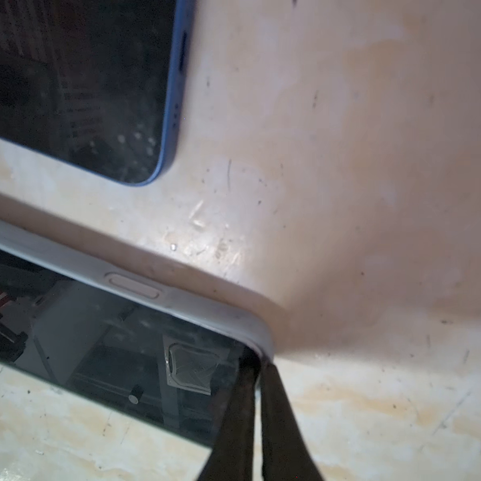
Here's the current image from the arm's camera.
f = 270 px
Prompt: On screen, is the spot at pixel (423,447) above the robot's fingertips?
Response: no

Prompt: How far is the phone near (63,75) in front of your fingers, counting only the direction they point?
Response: around 1.6 centimeters

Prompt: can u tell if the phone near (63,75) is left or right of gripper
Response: left

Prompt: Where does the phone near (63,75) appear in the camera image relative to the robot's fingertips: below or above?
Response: above

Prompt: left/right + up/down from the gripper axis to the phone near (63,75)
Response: left 4.7 centimeters / up 9.0 centimeters

